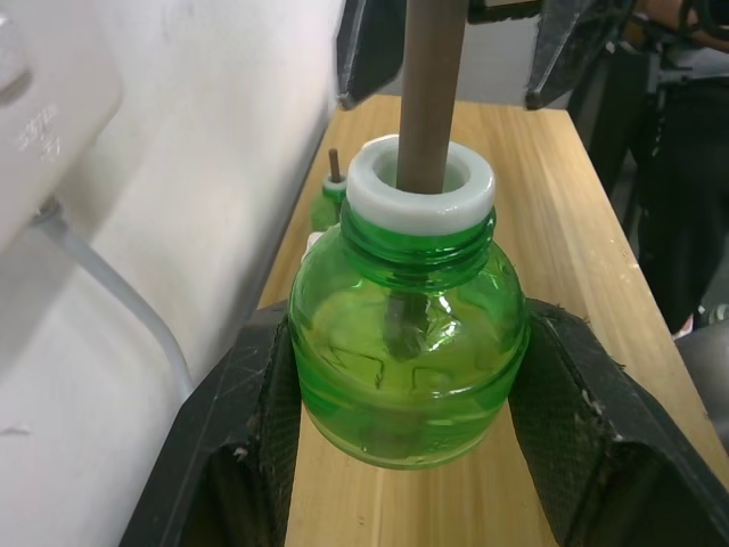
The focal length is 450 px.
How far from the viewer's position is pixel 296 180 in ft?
1.496

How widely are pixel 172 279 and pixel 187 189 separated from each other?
0.168 ft

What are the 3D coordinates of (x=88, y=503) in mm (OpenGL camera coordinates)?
(-117, -101, -193)

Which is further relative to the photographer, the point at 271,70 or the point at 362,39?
the point at 271,70

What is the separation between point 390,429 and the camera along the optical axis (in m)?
0.076

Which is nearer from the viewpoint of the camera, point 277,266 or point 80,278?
point 80,278

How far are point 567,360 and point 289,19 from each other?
40.6 cm

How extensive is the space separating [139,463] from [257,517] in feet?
0.665

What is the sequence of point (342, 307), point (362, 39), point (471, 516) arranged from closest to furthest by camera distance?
point (342, 307) < point (362, 39) < point (471, 516)

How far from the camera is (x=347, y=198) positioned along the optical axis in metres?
0.070

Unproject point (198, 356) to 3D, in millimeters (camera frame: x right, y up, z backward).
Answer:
(-103, -56, -288)

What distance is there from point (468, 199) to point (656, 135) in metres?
0.990

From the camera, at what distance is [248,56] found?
0.316 metres

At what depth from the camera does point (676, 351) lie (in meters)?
0.296

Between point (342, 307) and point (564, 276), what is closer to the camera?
point (342, 307)

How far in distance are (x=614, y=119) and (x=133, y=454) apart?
3.279 feet

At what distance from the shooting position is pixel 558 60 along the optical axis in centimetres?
8.4

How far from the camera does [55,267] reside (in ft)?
0.535

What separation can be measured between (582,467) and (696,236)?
0.979m

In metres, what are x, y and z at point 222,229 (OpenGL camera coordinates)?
(-0.093, 0.027, -0.305)

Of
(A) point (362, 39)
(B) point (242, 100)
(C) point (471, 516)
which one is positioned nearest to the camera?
(A) point (362, 39)

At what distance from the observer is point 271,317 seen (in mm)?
80

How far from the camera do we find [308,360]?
0.076 metres
